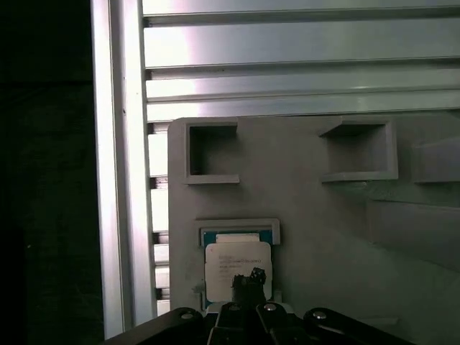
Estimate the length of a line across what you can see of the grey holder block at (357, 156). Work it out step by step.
True span: about 3.6 cm
Edge pixels: (356, 118), (359, 179)
Span in the image = sqrt((359 - 356)^2 + (179 - 118)^2) = 61 px
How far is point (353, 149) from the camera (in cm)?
20.5
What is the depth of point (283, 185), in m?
0.204
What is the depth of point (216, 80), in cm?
21.1
